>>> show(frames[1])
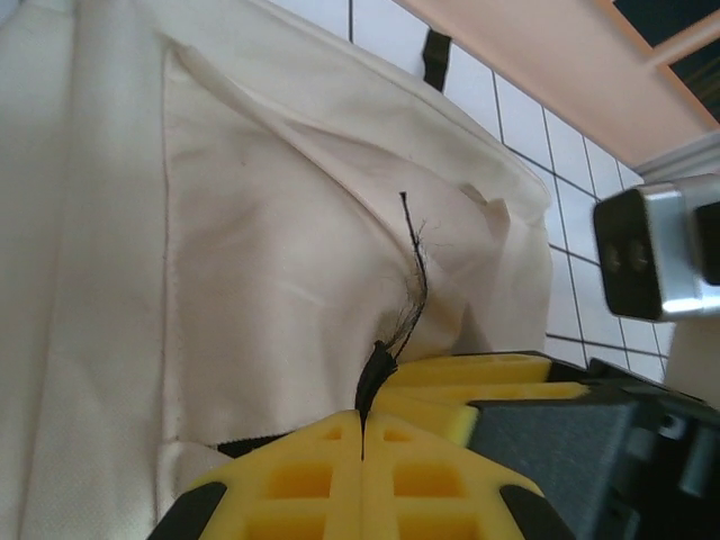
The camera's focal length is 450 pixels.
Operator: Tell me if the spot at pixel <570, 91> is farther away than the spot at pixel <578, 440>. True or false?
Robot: true
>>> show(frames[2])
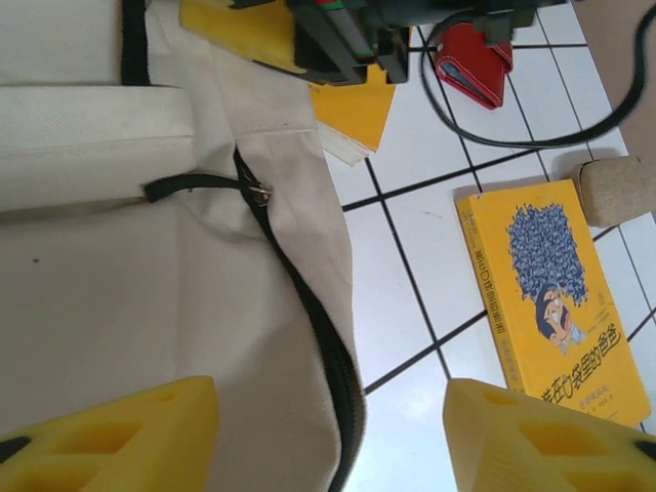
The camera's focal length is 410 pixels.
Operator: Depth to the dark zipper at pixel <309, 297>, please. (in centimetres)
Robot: approx. 19.7 centimeters
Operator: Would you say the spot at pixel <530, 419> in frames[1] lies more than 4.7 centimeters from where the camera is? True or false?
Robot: true
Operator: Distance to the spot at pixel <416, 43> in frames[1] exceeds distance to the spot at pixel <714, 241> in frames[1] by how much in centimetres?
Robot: approx. 30.1 centimeters
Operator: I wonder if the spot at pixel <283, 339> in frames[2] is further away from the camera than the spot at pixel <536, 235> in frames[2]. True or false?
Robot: false
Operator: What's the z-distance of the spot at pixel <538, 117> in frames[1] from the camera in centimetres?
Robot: approx. 54.2 centimeters
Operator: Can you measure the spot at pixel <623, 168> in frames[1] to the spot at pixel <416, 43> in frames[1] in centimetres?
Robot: approx. 44.5 centimeters
